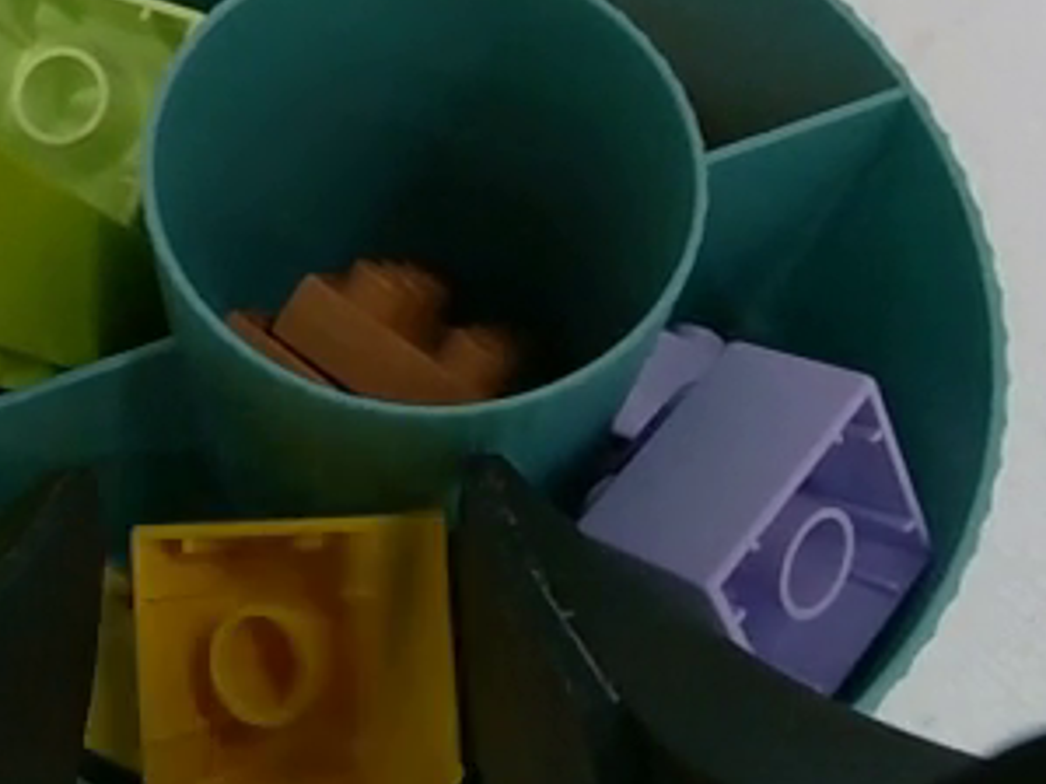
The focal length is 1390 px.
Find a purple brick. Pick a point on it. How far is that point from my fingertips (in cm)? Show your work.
Where the fingertips would meet: pixel (280, 490), depth ~ 14.9 cm
Purple brick: pixel (767, 491), depth ~ 14.5 cm
Ahead = object depth - fingertip depth = 14.5 - 14.9 = -0.4 cm
Right of the fingertips ~ 5.1 cm
Down from the fingertips ~ 0.0 cm
Total distance = sqrt(ahead**2 + right**2 + down**2) = sqrt((-0.4)**2 + 5.1**2 + 0.0**2) = 5.1 cm
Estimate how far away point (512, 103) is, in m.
0.179
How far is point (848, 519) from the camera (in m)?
0.152
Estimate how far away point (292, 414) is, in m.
0.144
